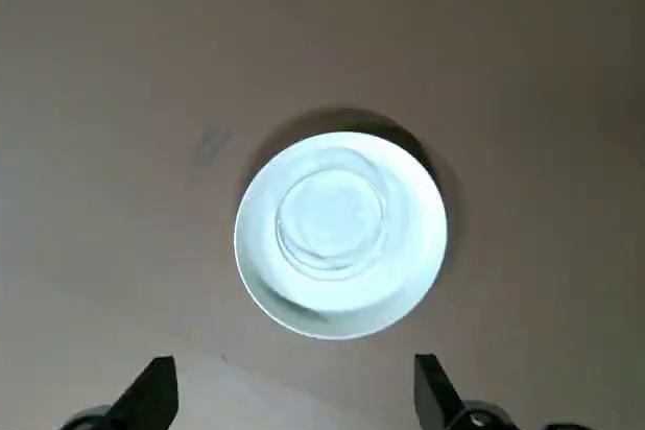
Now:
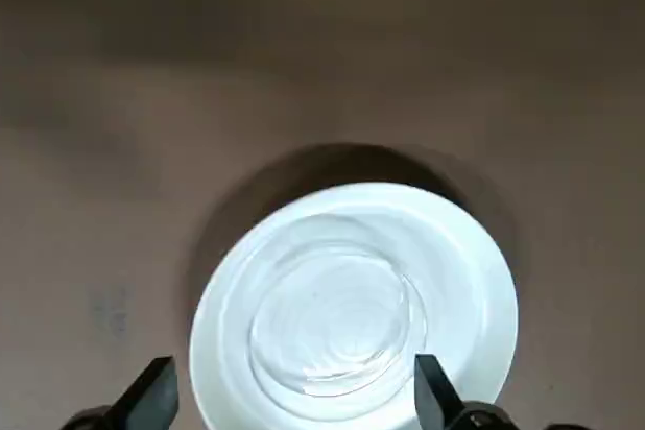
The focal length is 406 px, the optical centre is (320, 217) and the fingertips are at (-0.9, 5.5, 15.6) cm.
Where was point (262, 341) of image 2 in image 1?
[284, 211]
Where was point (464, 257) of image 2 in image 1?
[424, 217]
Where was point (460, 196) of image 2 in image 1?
[438, 177]
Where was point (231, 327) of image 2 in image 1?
[273, 191]
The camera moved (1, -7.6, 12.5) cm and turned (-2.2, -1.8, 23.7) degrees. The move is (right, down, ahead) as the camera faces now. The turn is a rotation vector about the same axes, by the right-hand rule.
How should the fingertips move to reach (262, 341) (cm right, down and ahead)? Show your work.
In image 1: (284, 211)
Lens distortion: small
Corrected for the turn = (284, 211) rotated by (2.2, 1.8, -23.7) degrees = (294, 208)
Parallax in y = 208 - 341 = -133 px
Pixels from centre = 208 - 217 = -9 px
Depth = (focal length * move down - pixels from centre * move ahead) / parallax = (406 * (-7.6) - (-9) * 12.5) / (-133) = (-3085.6 - (-112.5)) / (-133) = -2973.1 / (-133) = 22.4 cm
Right of the camera = (x - centre x) * depth / focal length = (262 - 320) * 22.4 / 406 = -3.2 cm
Down from the camera = (y - centre y) * depth / focal length = (341 - 217) * 22.4 / 406 = 6.8 cm
From the fingertips = (right, down, depth) - fingertips = (-3.2, 6.8, 22.4) - (-0.9, 5.5, 15.6) = (-2.3, 1.3, 6.8) cm
Between the fingers? no
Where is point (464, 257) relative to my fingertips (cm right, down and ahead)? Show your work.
In image 1: (424, 217)
Lens distortion: small
Corrected for the turn = (424, 217) rotated by (2.2, 1.8, -23.7) degrees = (426, 157)
Parallax in y = 157 - 257 = -100 px
Pixels from centre = 157 - 217 = -60 px
Depth = (focal length * move down - pixels from centre * move ahead) / parallax = (406 * (-7.6) - (-60) * 12.5) / (-100) = (-3085.6 - (-750)) / (-100) = -2335.6 / (-100) = 23.4 cm
Right of the camera = (x - centre x) * depth / focal length = (464 - 320) * 23.4 / 406 = 8.3 cm
Down from the camera = (y - centre y) * depth / focal length = (257 - 217) * 23.4 / 406 = 2.3 cm
From the fingertips = (right, down, depth) - fingertips = (8.3, 2.3, 23.4) - (-0.9, 5.5, 15.6) = (9.2, -3.2, 7.8) cm
Between the fingers? no
